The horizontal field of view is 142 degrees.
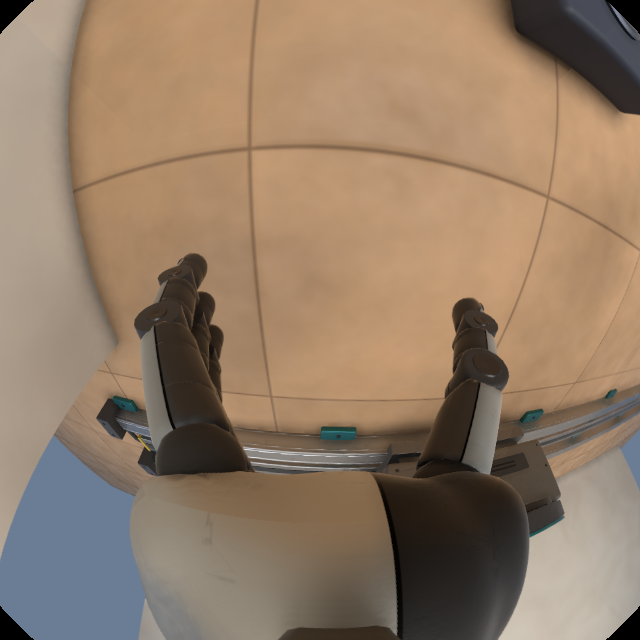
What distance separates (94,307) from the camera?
26.7 cm

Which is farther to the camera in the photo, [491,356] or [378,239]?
[378,239]

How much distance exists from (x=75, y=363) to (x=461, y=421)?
399mm

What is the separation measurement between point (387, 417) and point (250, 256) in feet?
1.047

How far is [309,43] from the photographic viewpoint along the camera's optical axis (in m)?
0.130

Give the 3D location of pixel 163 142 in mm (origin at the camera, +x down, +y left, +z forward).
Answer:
(-172, 152, 177)

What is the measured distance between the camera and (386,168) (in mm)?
196

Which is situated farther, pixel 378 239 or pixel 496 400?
pixel 378 239

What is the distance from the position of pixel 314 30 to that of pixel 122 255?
315 mm

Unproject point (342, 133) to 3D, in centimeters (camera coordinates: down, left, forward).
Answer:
(-15.9, -1.9, 18.0)

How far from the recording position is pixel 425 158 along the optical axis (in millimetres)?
187

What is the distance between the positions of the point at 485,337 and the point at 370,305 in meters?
0.180

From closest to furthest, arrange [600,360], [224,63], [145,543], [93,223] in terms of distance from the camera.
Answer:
1. [145,543]
2. [224,63]
3. [93,223]
4. [600,360]

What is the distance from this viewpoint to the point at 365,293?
268 millimetres

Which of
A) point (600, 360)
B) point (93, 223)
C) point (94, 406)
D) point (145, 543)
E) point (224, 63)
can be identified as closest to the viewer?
point (145, 543)

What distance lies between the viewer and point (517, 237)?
0.219 meters

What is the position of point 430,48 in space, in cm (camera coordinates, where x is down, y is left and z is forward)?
(-24.2, -9.8, 12.2)

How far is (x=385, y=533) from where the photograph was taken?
0.077 ft

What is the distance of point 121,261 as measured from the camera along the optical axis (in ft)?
0.813

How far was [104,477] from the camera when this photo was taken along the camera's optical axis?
987 millimetres

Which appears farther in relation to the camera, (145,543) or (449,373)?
(449,373)

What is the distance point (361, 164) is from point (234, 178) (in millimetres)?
115

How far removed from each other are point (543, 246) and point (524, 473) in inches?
14.15
